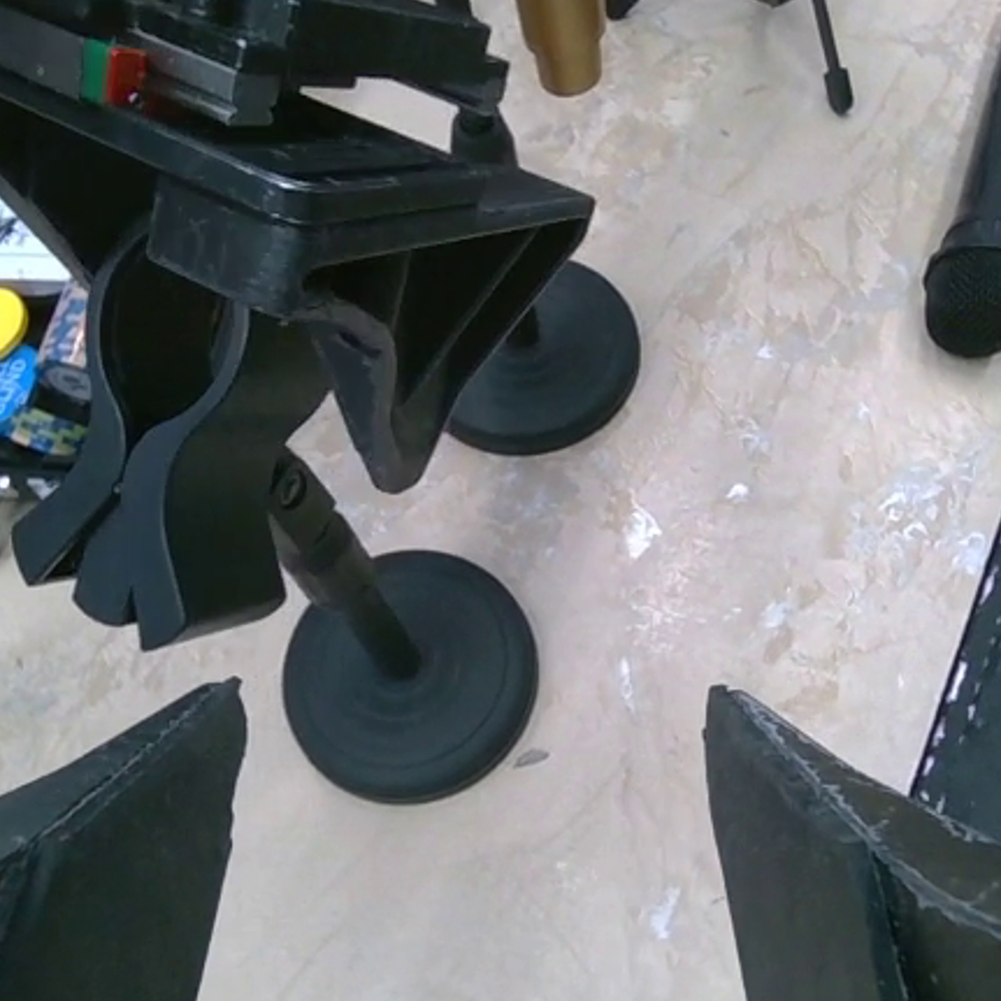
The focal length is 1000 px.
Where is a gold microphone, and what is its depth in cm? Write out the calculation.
Pixel: (563, 45)
Endpoints: (523, 35), (600, 35)
Span in pixels = 600 - 523 = 77 px
Physical span ≈ 2.8 cm
Distance from the camera = focal length · physical span / span in pixels = 1000 · 2.8 / 77 = 36.4 cm
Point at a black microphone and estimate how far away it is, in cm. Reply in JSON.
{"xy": [985, 275], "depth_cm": 43.1}
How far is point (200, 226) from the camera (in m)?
0.16
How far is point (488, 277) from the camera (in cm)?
20.6
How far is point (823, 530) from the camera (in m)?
0.44
